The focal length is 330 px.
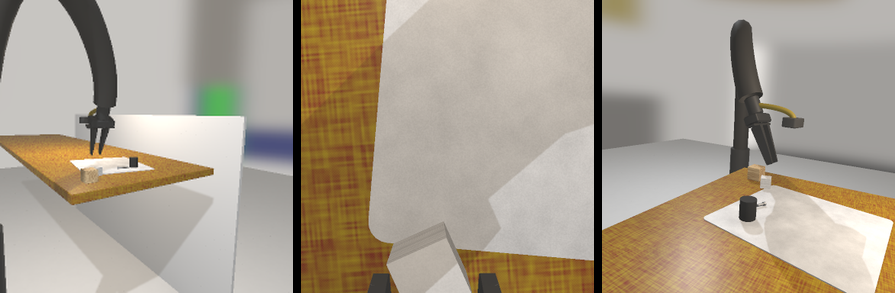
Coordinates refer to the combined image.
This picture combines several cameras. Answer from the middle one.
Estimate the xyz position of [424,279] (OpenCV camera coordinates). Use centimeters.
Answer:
(-1.0, 5.7, 14.2)

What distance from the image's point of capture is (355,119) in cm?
16.8

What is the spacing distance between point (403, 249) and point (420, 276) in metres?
0.02

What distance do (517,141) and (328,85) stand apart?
3.97 inches

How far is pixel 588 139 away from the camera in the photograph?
0.17 m

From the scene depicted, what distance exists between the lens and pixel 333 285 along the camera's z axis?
0.17m

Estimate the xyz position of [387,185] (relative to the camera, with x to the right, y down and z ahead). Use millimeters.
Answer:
(-31, 20, 168)

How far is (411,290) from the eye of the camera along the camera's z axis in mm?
142

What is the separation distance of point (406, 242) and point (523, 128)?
0.268ft

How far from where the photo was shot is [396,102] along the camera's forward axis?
0.17m

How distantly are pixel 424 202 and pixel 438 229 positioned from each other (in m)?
0.02

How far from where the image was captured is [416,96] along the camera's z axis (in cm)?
16.8

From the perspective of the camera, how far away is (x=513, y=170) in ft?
0.56

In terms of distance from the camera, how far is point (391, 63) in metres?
0.17
